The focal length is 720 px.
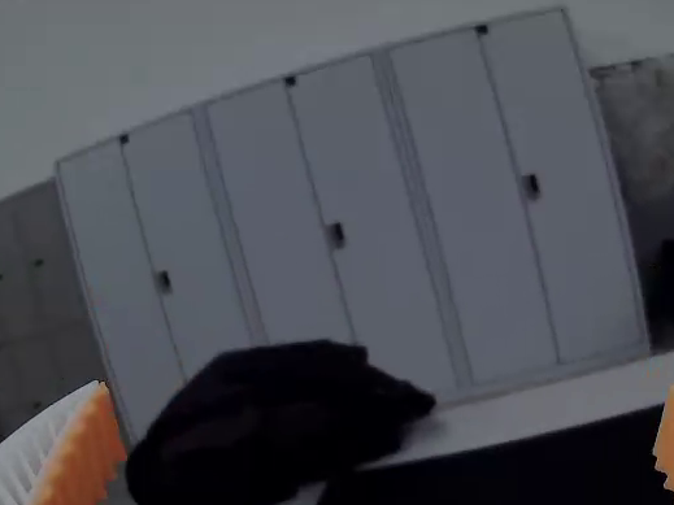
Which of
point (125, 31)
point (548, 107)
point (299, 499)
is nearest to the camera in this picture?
point (299, 499)

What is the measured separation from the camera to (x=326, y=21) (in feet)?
11.878

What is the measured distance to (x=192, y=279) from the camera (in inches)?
150.42

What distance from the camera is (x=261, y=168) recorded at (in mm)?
3665

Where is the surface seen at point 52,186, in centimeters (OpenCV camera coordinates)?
(-171.9, -41.2, 393.5)

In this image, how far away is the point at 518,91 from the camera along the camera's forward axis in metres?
3.373

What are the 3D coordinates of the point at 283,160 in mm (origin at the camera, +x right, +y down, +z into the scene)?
(-276, -472, 3637)

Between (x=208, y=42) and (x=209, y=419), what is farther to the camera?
(x=208, y=42)

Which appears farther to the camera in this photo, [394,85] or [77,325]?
[77,325]

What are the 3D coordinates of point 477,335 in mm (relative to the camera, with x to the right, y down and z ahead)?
(710, 421, 3576)

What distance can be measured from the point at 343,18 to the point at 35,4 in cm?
210.9

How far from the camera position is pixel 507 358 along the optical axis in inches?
140.30

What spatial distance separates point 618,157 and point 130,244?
2797mm

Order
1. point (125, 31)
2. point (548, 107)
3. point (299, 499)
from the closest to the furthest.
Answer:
1. point (299, 499)
2. point (548, 107)
3. point (125, 31)

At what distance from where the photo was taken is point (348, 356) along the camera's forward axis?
41.81 inches

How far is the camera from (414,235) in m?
3.563

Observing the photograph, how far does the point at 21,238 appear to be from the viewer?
401.0cm

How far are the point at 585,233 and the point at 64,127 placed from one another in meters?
3.019

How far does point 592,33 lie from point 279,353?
129.95 inches

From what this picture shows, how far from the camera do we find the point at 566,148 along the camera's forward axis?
3364mm

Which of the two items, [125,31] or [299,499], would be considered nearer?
[299,499]

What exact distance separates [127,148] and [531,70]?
7.225 ft

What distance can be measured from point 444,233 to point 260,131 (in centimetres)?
108.0
